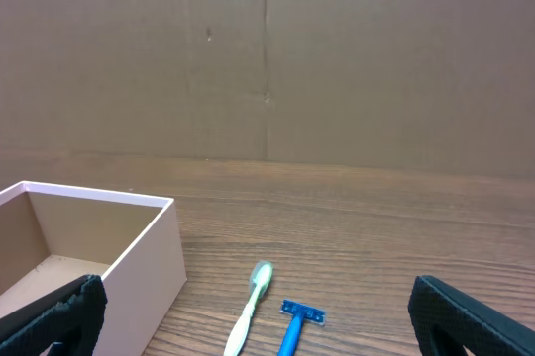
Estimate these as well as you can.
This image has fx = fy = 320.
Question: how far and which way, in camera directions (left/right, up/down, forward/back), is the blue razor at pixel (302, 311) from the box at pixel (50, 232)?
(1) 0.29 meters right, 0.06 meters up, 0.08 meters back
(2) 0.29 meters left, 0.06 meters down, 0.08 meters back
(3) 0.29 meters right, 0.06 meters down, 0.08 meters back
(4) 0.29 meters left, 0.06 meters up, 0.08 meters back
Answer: 3

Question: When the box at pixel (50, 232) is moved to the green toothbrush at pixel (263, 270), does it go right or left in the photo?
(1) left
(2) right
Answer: 2

